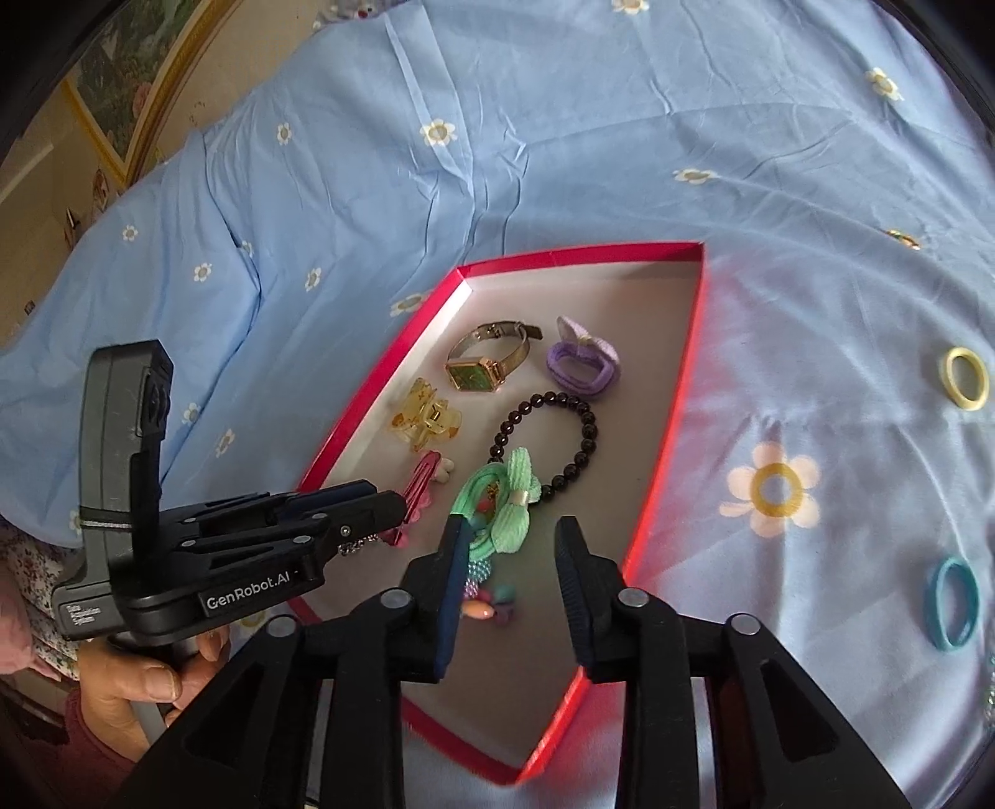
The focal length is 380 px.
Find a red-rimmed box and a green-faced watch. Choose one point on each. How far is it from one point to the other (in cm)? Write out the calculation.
Red-rimmed box: pixel (505, 701), depth ≈ 12.5 cm
Green-faced watch: pixel (474, 372), depth ≈ 23.3 cm
Gap in the image plane ≈ 14.5 cm
Depth gap = 23.3 - 12.5 = 10.8 cm
Straight-line distance = sqrt(gap in the image plane^2 + depth gap^2) = sqrt(14.5^2 + 10.8^2) = 18.1 cm
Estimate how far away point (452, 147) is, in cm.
39.4
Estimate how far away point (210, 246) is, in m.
0.593
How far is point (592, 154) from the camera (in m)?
0.346
